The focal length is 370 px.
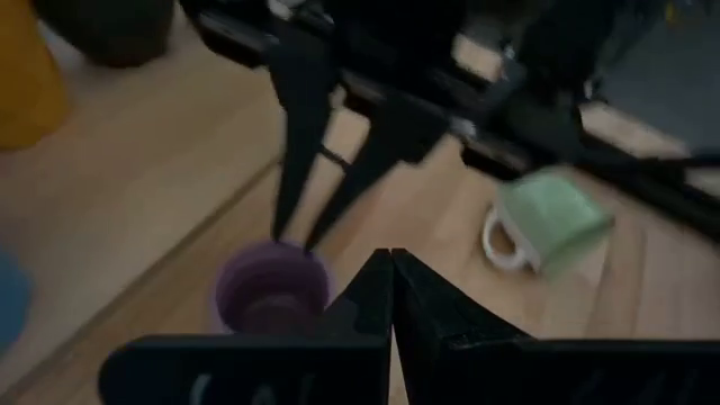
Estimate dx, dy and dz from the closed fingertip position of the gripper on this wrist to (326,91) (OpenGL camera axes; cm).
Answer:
(-2.5, 6.5, -3.8)

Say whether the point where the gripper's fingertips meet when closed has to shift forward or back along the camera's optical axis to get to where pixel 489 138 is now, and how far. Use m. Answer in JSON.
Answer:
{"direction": "forward", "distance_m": 0.052}

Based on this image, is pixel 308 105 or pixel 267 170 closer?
pixel 308 105

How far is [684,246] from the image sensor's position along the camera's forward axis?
18.66 inches

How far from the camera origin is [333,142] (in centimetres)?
47.0

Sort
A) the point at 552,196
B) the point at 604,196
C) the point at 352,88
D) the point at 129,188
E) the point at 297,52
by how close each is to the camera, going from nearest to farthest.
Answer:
1. the point at 297,52
2. the point at 352,88
3. the point at 129,188
4. the point at 552,196
5. the point at 604,196

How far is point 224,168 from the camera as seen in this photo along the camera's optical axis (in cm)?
23.2

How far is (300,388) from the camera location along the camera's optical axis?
35 mm

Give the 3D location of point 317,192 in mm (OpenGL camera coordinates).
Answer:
(-52, 15, -420)

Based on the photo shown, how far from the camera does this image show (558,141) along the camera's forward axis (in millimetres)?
150

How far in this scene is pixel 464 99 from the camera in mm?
156

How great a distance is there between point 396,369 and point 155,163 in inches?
9.89

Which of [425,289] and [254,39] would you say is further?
[254,39]

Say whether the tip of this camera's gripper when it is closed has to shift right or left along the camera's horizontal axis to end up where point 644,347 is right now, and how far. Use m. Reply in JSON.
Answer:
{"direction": "right", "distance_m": 0.018}

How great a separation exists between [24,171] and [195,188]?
93 mm

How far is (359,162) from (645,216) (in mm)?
520

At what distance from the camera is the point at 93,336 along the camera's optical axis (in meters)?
0.172

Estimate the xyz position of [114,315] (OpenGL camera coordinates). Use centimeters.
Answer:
(-12.2, -5.4, -17.7)

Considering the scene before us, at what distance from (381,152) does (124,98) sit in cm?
20.8

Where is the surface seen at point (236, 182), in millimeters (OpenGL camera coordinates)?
(-79, 15, -227)

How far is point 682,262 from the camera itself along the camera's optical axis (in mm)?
457

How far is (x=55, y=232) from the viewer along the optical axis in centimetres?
18.8

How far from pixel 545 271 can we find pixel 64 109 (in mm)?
443

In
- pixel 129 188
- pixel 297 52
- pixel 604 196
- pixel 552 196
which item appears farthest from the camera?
pixel 604 196

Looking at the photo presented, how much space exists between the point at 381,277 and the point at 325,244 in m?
0.301

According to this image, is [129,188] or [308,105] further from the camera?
[129,188]

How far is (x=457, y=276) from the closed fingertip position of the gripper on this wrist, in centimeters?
29.7
